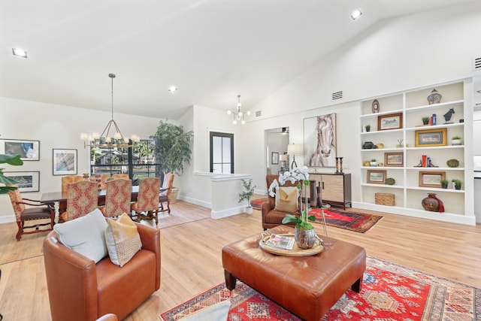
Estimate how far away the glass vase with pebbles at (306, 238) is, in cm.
199.7
